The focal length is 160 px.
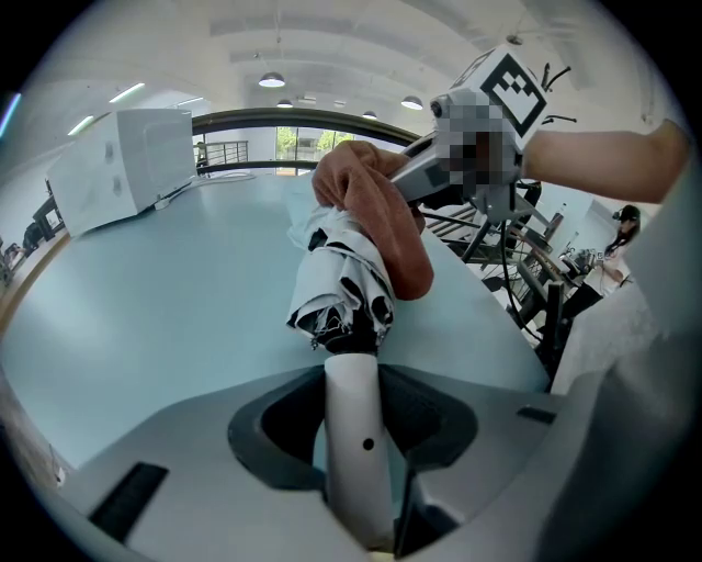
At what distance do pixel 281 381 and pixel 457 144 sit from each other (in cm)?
22.9

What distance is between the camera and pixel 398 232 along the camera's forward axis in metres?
0.12

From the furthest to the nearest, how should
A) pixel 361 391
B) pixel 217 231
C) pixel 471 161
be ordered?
1. pixel 217 231
2. pixel 471 161
3. pixel 361 391

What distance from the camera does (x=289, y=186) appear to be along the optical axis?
0.44 meters

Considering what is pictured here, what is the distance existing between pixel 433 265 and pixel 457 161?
15.7 centimetres

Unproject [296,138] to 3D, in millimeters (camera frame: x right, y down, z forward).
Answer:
(-1611, -4364, 3943)

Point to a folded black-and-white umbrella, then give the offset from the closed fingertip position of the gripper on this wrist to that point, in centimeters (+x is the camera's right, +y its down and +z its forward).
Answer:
[342, 279], offset (-1.2, -5.5, -1.5)

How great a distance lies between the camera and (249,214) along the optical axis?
10.56 inches

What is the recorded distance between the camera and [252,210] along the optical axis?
283mm

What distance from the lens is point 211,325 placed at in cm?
11.5

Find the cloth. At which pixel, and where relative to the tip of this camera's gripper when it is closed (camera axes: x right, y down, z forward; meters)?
[377,214], offset (0.012, -0.102, 0.001)

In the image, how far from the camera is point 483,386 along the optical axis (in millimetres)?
107

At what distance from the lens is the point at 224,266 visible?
16.6 cm

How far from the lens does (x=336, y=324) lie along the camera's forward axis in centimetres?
9.5

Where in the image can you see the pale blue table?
(165, 319)

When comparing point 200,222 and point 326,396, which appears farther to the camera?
point 200,222

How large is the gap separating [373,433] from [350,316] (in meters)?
0.07

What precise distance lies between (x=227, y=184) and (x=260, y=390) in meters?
0.59

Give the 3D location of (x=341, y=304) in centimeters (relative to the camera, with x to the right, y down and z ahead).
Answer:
(-0.5, 1.2, 9.4)

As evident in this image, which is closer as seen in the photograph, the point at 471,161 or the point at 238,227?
the point at 471,161
